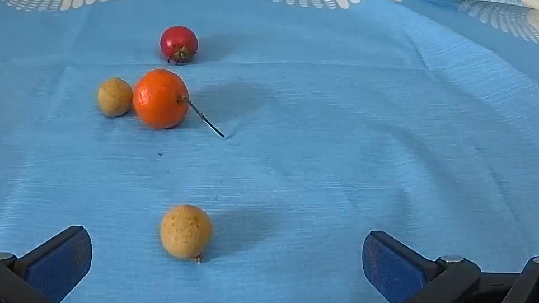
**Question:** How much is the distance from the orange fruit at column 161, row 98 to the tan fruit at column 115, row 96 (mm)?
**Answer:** 38 millimeters

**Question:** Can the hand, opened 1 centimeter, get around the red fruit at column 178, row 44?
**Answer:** no

